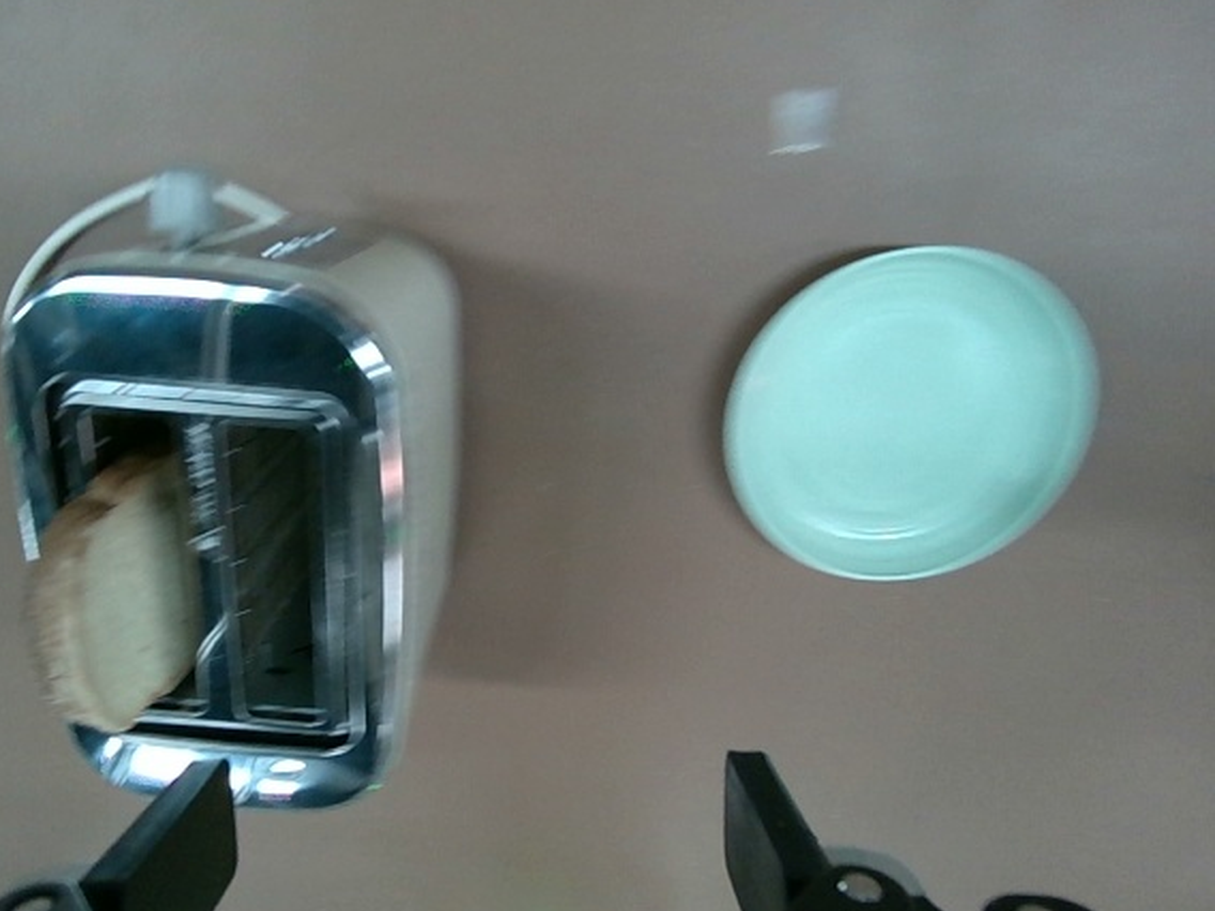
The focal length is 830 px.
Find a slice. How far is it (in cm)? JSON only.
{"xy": [116, 589], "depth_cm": 31.4}
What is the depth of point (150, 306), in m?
0.295
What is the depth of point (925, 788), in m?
0.585
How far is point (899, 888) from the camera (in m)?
0.105
